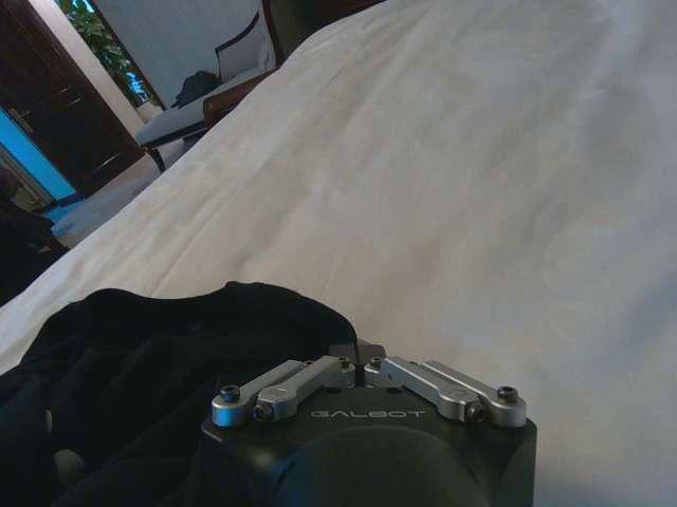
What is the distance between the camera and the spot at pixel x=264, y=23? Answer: It's roughly 254.3 cm from the lens.
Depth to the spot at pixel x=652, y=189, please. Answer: I'd estimate 22.2 cm.
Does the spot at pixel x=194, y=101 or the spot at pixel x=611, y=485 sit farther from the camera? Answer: The more distant is the spot at pixel x=194, y=101.
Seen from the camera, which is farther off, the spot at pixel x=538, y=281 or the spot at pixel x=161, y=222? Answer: It would be the spot at pixel x=161, y=222.
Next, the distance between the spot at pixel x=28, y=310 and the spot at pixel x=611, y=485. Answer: Roughly 58.3 cm.
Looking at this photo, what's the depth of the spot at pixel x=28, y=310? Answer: 49.5 cm, roughly.
